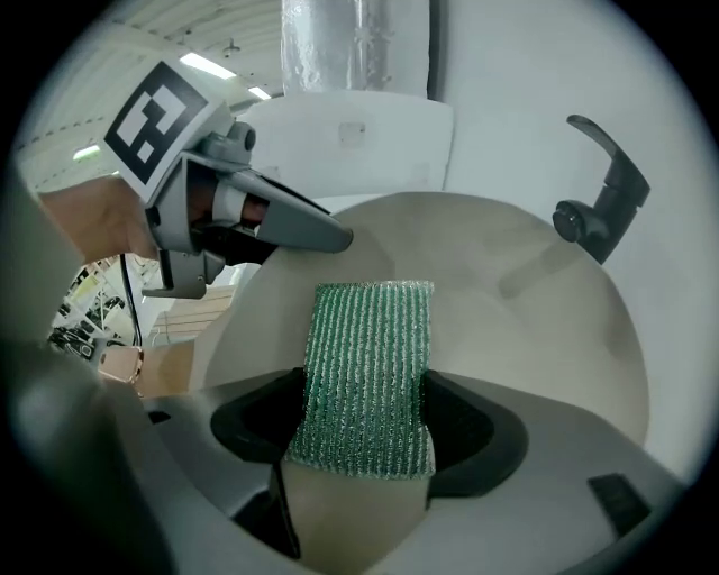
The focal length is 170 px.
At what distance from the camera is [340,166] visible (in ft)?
1.129

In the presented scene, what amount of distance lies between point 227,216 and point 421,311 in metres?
0.133

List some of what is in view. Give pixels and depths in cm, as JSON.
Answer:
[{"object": "pan", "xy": [516, 336], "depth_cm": 13.7}, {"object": "scrubber", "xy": [370, 370], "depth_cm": 8.5}]

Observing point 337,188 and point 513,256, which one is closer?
point 513,256

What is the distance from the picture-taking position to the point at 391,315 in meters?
0.098

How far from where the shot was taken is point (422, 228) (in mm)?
167

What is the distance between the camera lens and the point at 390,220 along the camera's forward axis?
161 millimetres

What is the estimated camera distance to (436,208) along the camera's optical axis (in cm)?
15.6

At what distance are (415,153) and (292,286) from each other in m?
0.430

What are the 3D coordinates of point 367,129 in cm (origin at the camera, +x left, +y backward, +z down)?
(-1.4, -29.4, -34.8)

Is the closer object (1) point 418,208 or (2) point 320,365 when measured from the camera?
(2) point 320,365

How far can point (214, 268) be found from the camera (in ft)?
0.354

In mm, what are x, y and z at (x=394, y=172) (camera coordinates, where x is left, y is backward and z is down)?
(-82, -369, -286)

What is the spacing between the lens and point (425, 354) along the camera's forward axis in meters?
0.085

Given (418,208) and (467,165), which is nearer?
(418,208)

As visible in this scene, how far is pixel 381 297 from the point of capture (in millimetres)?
102

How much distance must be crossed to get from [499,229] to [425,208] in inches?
3.23

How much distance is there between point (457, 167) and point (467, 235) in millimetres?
329
